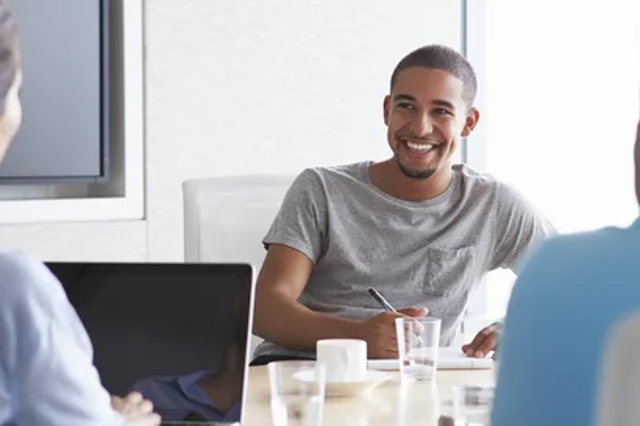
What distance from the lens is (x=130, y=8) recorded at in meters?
4.53

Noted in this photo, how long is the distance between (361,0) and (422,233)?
2.09 meters

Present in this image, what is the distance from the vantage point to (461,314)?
314 centimetres

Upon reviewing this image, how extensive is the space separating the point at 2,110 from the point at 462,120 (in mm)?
1960

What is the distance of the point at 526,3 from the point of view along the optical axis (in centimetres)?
552

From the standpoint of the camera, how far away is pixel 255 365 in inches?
111

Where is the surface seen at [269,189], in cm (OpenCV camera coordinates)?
(-12, -6, 330)

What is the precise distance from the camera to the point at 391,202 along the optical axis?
10.5ft

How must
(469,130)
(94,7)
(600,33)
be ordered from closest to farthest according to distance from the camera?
(469,130), (94,7), (600,33)

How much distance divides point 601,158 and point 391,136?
2.45 meters

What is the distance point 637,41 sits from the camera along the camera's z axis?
17.5ft

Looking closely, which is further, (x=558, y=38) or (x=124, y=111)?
(x=558, y=38)

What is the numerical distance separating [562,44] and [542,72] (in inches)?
5.3

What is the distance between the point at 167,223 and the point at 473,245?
1.70 metres

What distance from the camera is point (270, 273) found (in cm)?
304

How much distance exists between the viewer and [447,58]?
10.9 ft

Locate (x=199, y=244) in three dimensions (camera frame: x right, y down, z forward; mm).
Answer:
(-273, 70, 3159)

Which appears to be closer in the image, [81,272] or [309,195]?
[81,272]

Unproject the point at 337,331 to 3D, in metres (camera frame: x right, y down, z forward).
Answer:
(0.03, 0.23, 2.72)

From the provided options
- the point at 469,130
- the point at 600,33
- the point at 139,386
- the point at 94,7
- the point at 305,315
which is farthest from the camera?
the point at 600,33

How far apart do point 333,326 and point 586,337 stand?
5.24 ft

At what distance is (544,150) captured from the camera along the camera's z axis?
5.55 meters

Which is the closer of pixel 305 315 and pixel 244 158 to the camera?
pixel 305 315
